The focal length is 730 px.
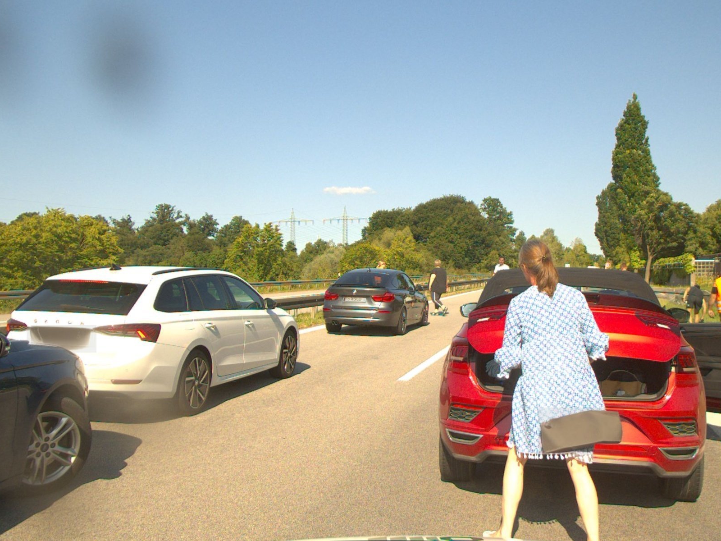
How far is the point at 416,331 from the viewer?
17.8 metres

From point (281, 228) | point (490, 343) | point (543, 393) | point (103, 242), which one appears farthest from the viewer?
point (281, 228)

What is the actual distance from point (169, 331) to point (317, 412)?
5.83 ft

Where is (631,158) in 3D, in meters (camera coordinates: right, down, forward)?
(21.87, -8.63, 57.94)

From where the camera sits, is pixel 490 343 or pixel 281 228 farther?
pixel 281 228

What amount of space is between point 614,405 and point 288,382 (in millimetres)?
6293

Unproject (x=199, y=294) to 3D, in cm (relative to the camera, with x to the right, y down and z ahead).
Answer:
(-169, 24, 771)

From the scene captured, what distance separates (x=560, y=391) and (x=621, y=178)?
5911cm

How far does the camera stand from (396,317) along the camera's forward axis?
16.1 m

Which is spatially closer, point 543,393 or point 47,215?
point 543,393

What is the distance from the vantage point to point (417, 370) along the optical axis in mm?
11002

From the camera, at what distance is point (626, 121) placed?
59.4 meters

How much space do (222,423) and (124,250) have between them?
131 ft

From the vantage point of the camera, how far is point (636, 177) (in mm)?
57773

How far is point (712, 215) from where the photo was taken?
4597 cm

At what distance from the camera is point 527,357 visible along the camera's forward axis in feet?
13.0

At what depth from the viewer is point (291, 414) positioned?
24.9 ft

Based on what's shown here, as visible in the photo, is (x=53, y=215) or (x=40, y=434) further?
(x=53, y=215)

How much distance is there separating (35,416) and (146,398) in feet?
8.39

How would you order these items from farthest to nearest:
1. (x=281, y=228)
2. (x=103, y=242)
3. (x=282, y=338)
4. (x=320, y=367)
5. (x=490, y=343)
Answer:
(x=281, y=228), (x=103, y=242), (x=320, y=367), (x=282, y=338), (x=490, y=343)

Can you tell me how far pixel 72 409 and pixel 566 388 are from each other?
125 inches

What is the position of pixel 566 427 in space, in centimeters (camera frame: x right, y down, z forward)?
(108, 79, 379)

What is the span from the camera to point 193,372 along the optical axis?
7569 mm
